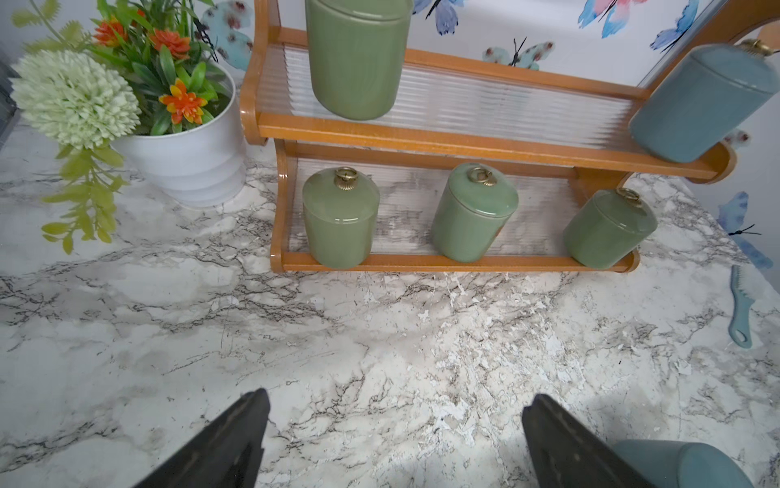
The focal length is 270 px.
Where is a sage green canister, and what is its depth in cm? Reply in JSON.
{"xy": [358, 31], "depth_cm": 17.6}
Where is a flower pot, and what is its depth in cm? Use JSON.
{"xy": [191, 163], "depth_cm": 27.0}
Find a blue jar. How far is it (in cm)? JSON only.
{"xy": [697, 104], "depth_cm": 23.6}
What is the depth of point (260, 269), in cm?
31.6
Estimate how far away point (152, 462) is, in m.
0.224
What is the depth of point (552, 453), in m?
0.079
